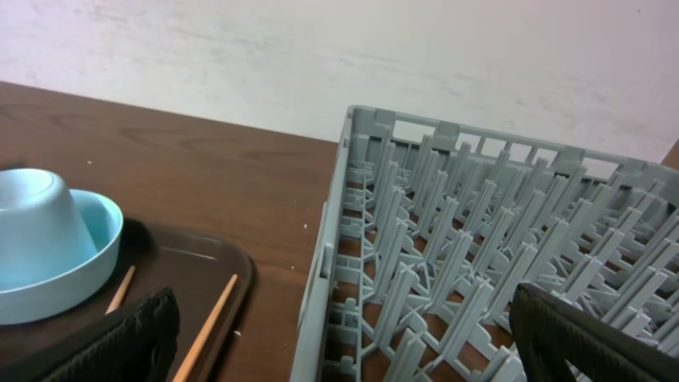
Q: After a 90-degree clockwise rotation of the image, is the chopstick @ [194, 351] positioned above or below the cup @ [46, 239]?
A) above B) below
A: B)
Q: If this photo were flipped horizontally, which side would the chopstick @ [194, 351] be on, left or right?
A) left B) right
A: B)
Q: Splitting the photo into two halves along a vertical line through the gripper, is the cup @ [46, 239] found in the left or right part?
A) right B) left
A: B)
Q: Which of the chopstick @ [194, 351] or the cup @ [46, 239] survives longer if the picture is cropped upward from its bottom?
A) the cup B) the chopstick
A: A)
